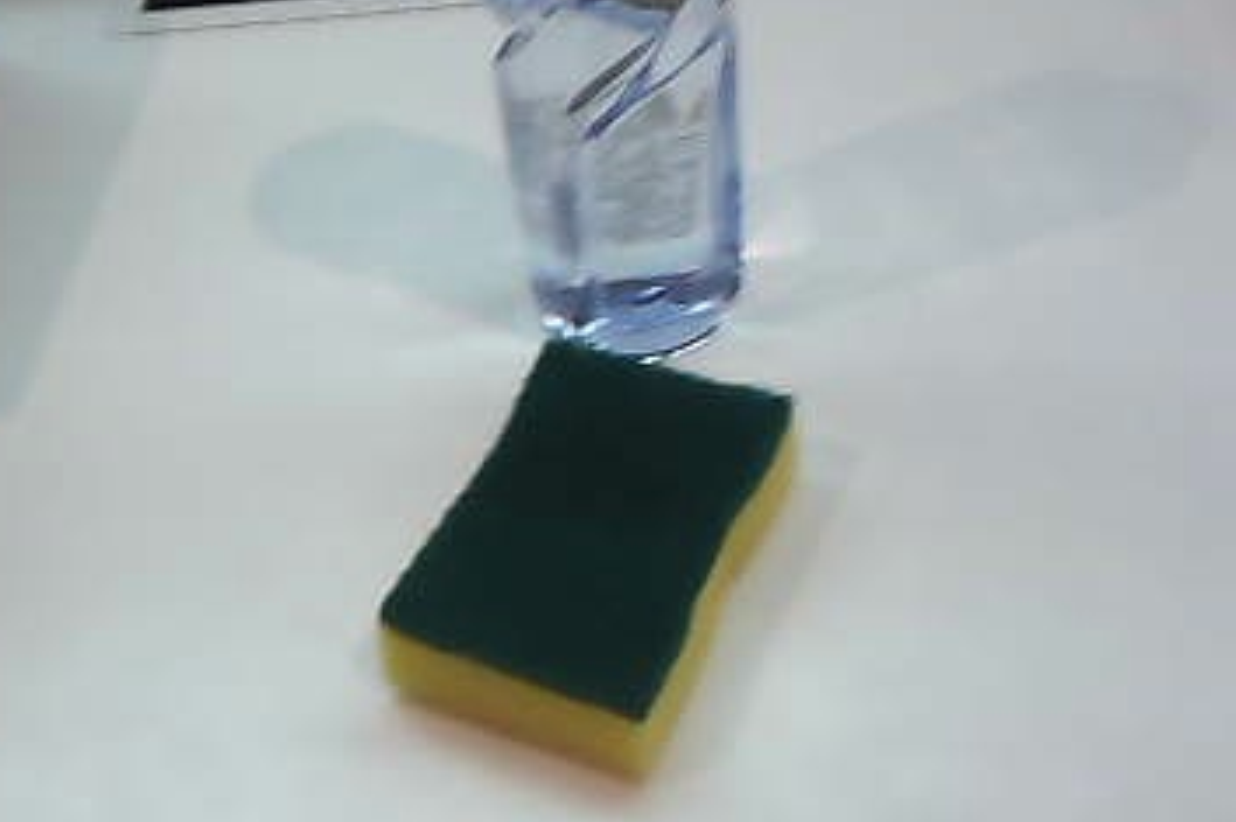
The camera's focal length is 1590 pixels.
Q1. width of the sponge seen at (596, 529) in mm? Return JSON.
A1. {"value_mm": 70}

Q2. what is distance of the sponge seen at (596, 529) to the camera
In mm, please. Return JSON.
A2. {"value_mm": 387}

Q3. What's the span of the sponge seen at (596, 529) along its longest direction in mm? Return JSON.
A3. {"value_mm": 106}

